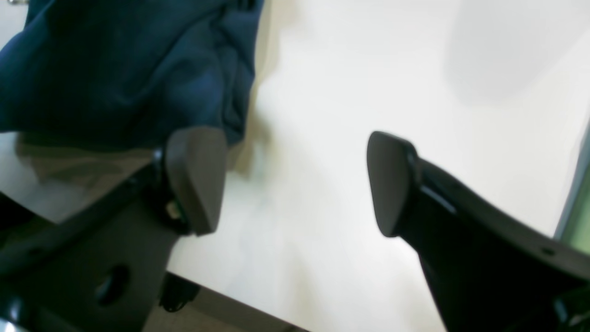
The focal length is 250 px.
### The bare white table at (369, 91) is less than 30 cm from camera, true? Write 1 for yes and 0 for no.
1

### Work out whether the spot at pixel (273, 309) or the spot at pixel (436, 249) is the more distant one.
spot at pixel (273, 309)

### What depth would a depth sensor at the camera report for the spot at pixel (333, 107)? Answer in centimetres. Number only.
20.2

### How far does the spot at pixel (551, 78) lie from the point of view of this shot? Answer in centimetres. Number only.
20.3

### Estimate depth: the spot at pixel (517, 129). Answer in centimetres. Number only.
20.3

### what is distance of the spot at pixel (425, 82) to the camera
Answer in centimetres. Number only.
20.1

